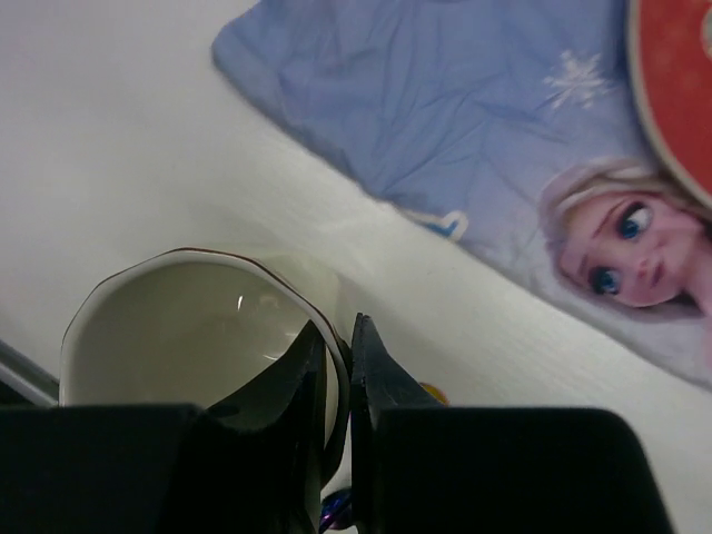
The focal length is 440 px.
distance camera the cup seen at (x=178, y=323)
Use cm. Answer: Roughly 16.4cm.
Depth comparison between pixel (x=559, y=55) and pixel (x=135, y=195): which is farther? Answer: Pixel (x=135, y=195) lies farther out.
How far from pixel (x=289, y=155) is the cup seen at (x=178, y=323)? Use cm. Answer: 12.9cm or so.
